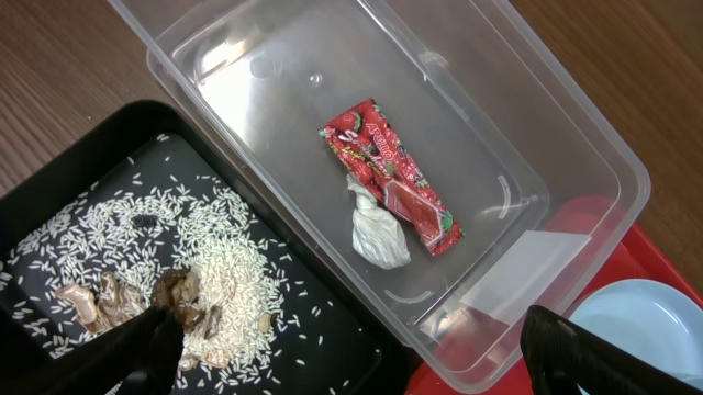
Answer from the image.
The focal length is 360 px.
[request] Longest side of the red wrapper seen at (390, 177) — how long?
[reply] Approx. 13.6cm.
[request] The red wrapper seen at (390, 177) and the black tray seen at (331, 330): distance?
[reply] Approx. 12.7cm.
